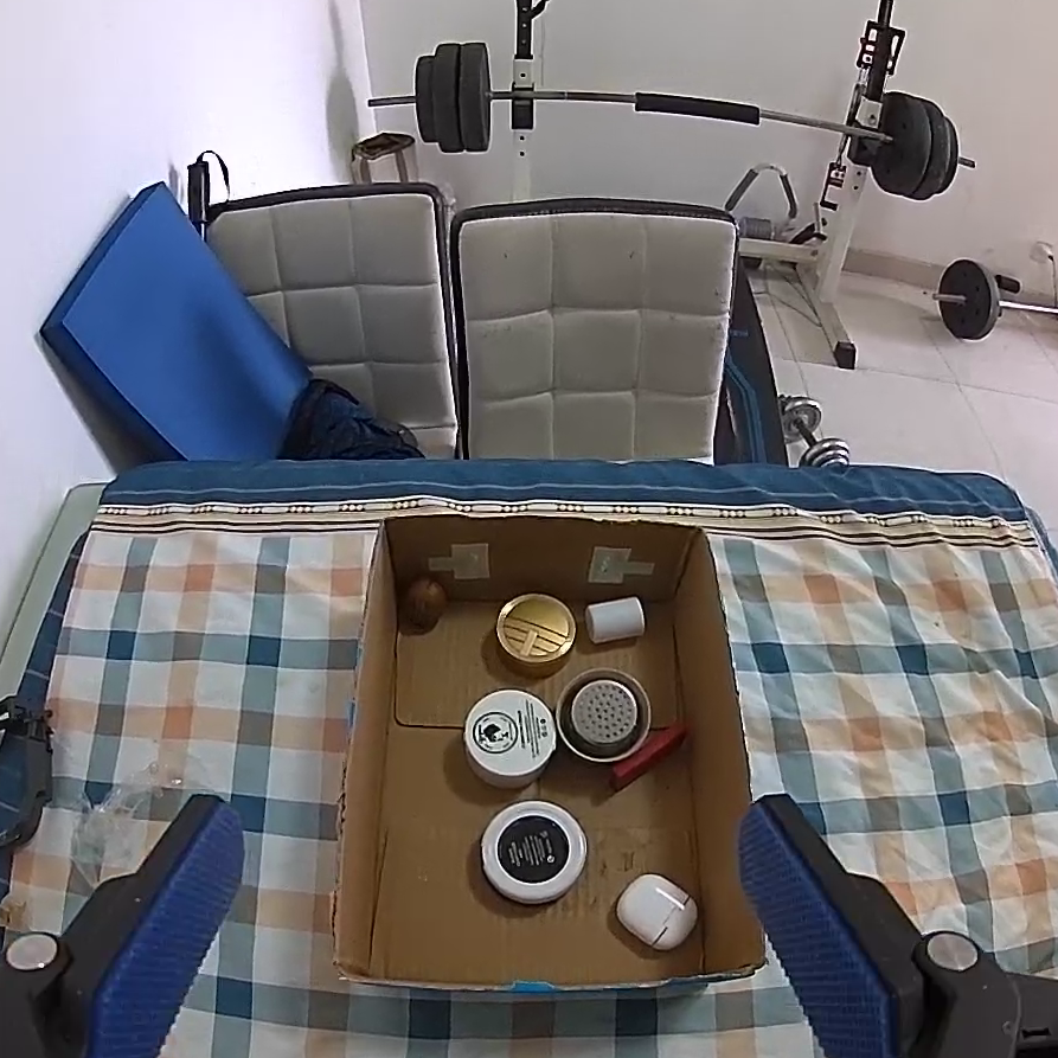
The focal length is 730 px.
For the gold tin at 536,624 to reach the location of the cardboard box at 417,909, what distances along the camera's left/right, up/down and forward/back are needed? Report lengths in centimeters. Count right and down and forward as positive. Return JSON. -> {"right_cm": -9.3, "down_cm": 20.9, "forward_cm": -10.2}
if the fingers only open to 5.2 centimeters, is the gold tin at 536,624 too wide for them? Return JSON. -> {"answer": true}
Is the cardboard box at 417,909 down or up from the brown ball, going by the image? Return JSON. -> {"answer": "down"}
